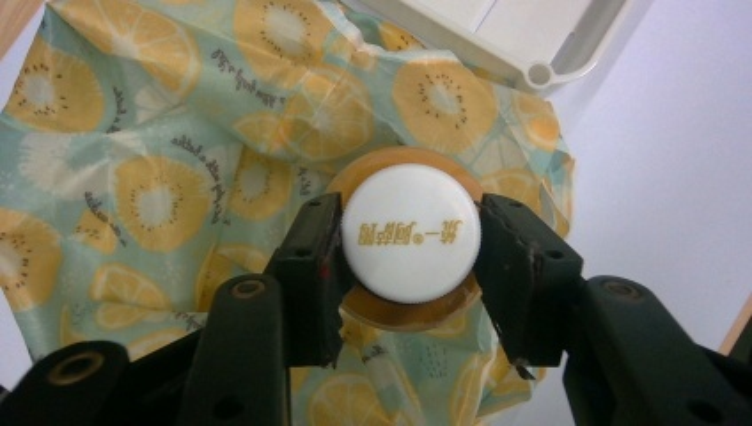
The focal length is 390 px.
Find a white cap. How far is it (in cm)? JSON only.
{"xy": [410, 222], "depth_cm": 9.1}
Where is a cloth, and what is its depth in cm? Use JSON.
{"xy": [194, 109], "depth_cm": 17.3}
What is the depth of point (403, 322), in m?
0.107
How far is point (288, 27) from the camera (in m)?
0.170
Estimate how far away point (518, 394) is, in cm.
19.9
